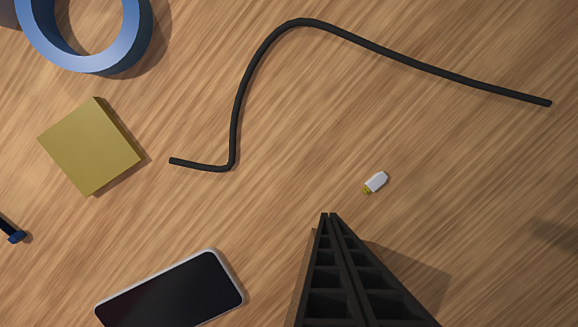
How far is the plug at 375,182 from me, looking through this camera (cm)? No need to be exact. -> 28 cm
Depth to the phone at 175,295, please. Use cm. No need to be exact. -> 31 cm
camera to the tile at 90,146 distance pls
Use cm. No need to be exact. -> 27 cm
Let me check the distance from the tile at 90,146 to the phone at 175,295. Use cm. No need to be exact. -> 18 cm
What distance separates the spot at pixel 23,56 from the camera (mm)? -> 266 mm
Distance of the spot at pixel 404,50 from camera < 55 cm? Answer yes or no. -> yes
